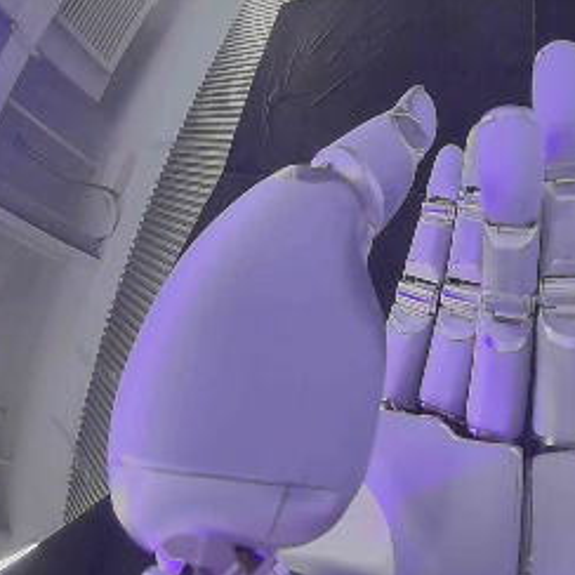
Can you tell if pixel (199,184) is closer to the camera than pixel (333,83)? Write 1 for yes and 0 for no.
0
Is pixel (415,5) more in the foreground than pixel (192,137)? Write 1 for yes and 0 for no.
1
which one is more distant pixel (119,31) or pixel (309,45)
pixel (119,31)
